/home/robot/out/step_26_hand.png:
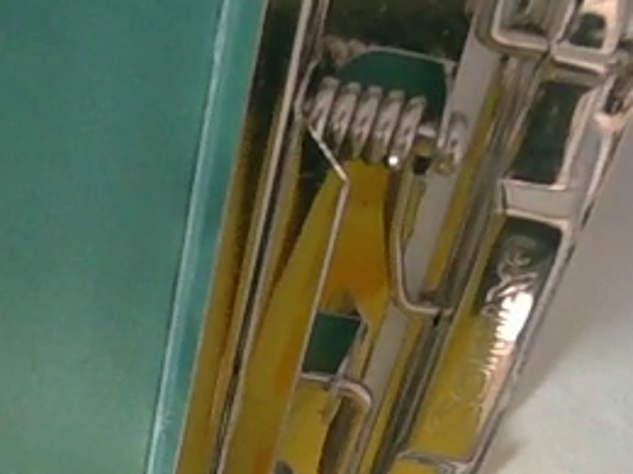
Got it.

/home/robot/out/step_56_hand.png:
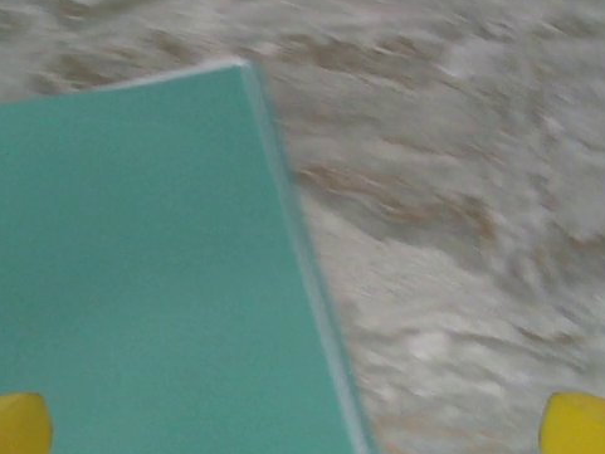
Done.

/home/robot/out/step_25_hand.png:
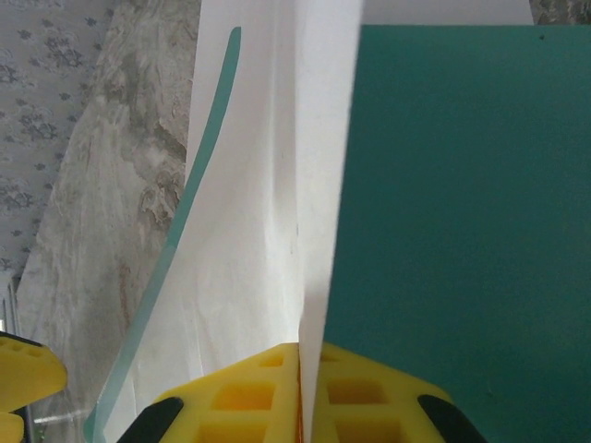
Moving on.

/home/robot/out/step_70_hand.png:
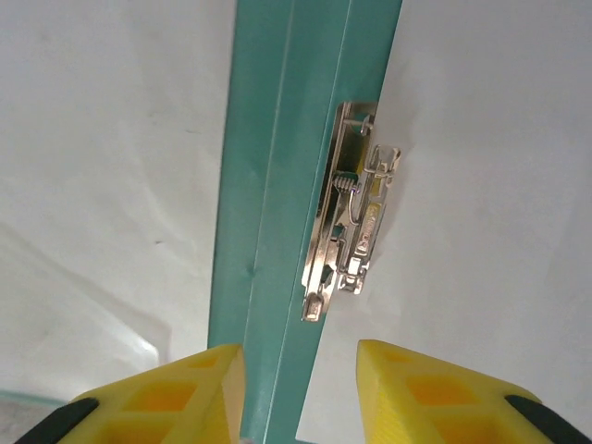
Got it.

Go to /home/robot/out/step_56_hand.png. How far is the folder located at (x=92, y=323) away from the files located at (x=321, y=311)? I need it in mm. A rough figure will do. 132
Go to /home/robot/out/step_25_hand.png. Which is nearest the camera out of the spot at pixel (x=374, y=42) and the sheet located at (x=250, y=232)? spot at pixel (x=374, y=42)
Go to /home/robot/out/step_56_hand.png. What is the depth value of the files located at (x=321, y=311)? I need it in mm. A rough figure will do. 288
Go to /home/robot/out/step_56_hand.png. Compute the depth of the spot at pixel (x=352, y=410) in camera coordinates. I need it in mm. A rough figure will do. 271
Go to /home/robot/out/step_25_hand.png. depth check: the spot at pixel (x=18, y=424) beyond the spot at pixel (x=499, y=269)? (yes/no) yes
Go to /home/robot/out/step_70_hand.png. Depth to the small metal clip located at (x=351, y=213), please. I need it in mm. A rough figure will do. 160
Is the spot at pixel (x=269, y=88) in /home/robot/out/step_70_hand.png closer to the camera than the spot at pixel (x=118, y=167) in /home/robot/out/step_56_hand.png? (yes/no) yes
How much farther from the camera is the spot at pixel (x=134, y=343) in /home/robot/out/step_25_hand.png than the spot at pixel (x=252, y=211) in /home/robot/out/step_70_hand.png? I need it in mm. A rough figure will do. 91
